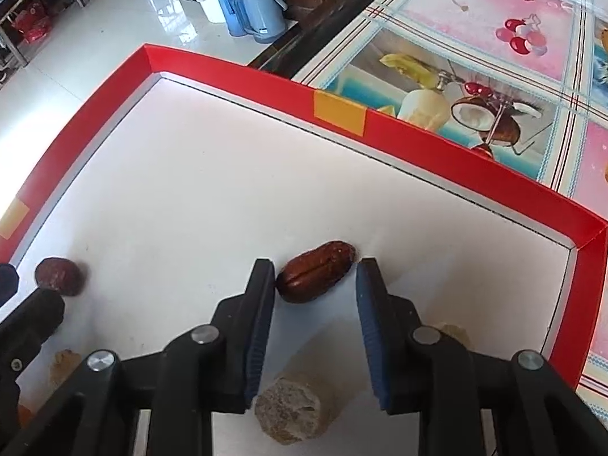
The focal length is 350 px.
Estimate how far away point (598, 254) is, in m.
0.098
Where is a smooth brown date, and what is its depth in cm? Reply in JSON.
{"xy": [315, 272], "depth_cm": 12.1}
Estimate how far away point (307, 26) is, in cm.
23.9
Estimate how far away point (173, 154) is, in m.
0.173
